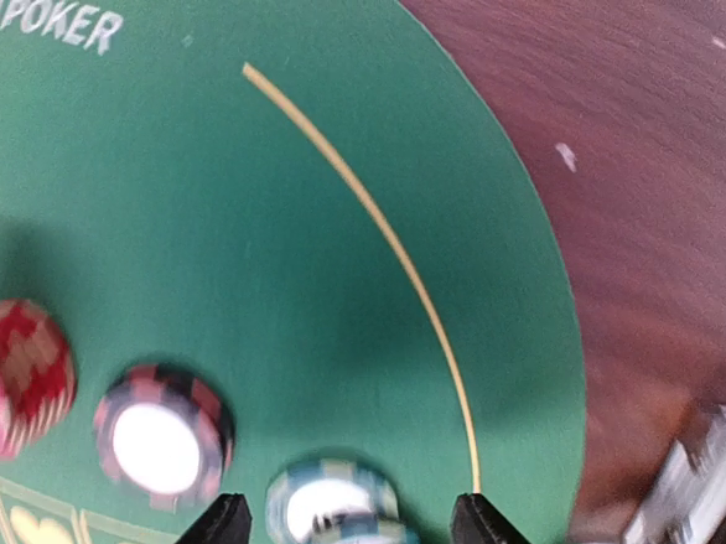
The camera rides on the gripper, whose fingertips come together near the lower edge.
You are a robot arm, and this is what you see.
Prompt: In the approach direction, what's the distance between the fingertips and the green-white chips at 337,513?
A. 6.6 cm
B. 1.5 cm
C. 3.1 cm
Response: B

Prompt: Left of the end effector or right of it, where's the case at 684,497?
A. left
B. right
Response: B

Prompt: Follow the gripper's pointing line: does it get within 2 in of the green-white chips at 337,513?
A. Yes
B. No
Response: A

